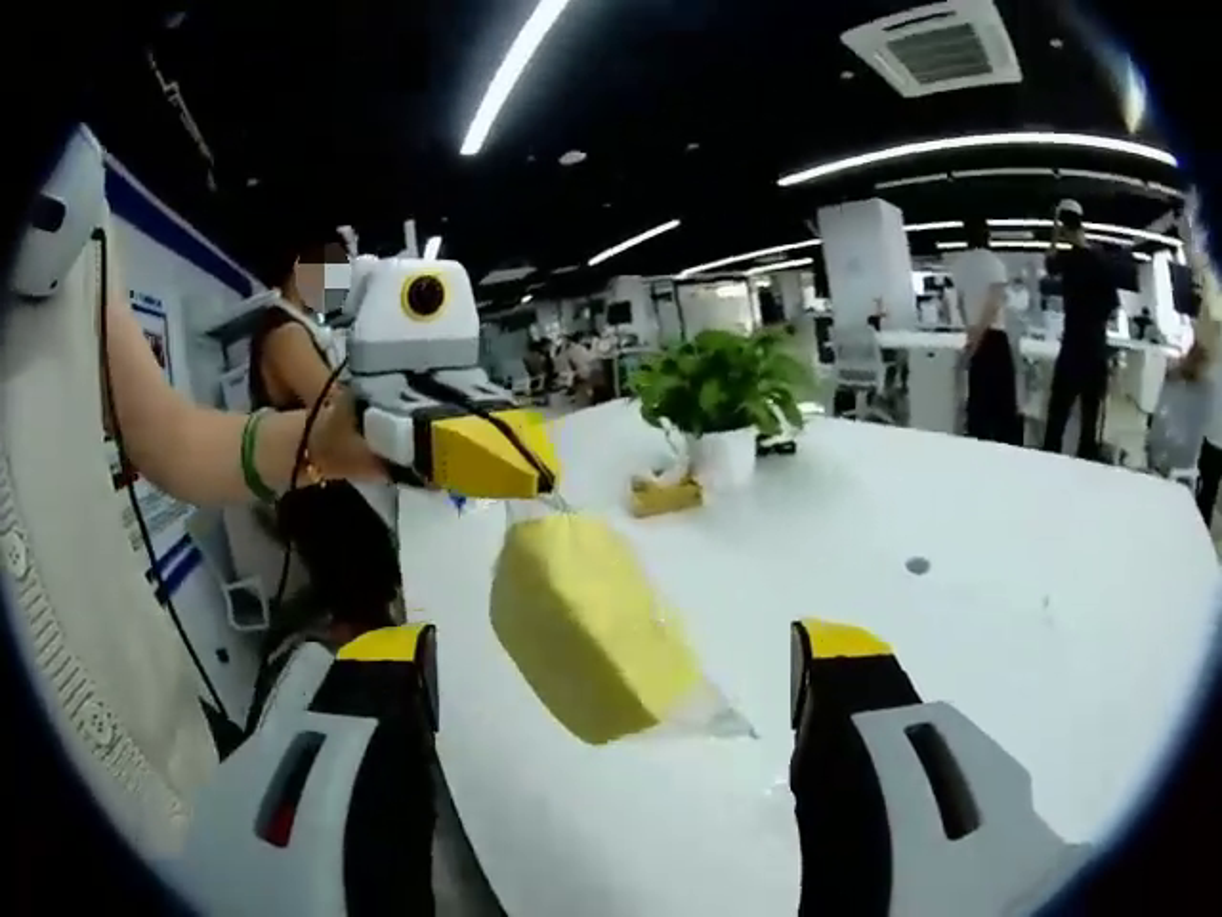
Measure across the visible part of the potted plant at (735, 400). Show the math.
Physical size ≈ 23.4 cm
Endpoints: (685, 343), (765, 435)
Apparent size = √((765 − 685)² + (435 − 343)²) = 122 px
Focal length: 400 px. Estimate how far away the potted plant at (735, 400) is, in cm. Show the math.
Depth = focal length × physical size ÷ apparent size = 400 × 23.4 ÷ 122 = 76.7 cm
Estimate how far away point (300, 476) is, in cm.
24.0
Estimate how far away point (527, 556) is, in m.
0.14
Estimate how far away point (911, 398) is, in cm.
253.5
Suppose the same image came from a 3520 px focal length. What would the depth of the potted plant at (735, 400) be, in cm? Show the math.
Depth = focal length × physical size ÷ apparent size = 3520 × 23.4 ÷ 122 = 675.1 cm
